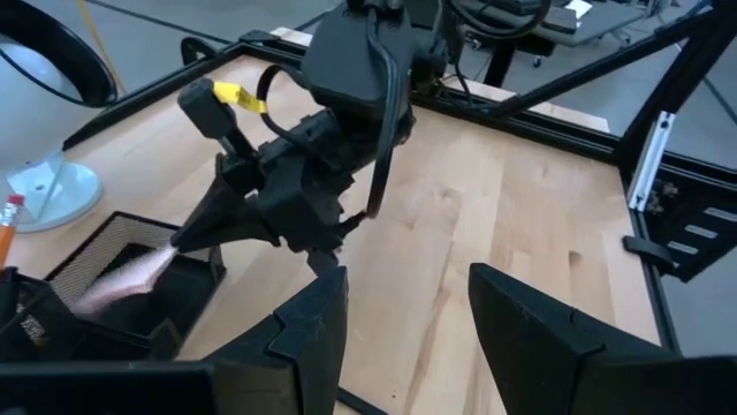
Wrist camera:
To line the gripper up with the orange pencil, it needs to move 23cm left.
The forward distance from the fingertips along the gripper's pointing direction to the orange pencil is 11cm.
